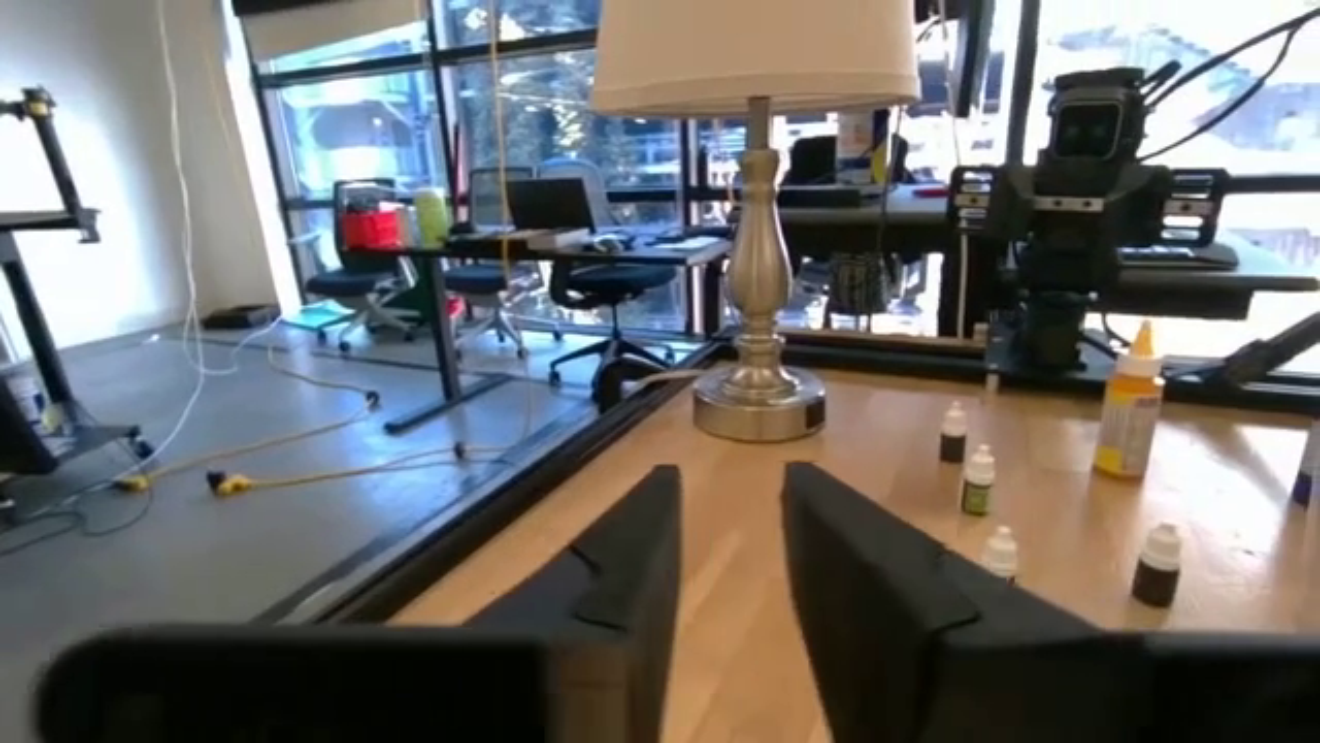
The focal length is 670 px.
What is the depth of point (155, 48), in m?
4.323
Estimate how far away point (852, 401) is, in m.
0.685
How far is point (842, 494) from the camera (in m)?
0.091
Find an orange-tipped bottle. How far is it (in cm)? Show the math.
Location: (1135, 391)
Endpoints: (1119, 476), (1147, 320)
Apparent size = sqrt((1147 - 1119)^2 + (476 - 320)^2) = 158 px
True size: about 11.9 cm
Distance = focal length * true size / apparent size = 670 * 11.9 / 158 = 50.5 cm
